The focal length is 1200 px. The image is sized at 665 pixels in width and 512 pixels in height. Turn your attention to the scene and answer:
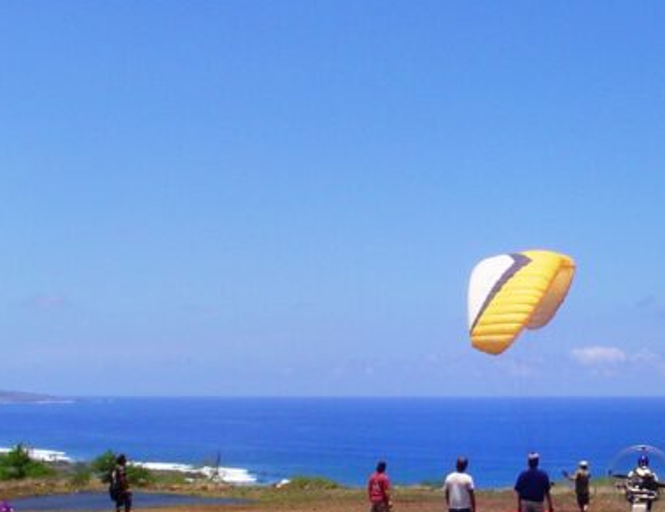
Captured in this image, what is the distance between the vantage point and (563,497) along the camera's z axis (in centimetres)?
3636

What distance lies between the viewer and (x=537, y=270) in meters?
21.2

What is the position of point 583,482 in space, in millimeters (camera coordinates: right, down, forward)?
(5701, 5162, 26954)

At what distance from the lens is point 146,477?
4755 cm

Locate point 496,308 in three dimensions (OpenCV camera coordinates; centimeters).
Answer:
(286, 92, 2079)

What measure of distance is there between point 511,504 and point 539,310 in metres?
13.3

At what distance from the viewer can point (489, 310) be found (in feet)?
68.6

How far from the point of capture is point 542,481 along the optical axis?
62.7 ft

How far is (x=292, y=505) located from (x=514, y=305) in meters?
15.4

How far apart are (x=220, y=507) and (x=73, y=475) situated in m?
16.6

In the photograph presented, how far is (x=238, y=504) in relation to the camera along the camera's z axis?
1401 inches

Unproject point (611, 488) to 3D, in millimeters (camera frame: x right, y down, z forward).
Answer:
(9793, 8157, 41565)

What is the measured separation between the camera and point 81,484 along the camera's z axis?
4400cm

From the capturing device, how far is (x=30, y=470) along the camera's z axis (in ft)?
168

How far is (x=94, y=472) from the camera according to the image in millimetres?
51790
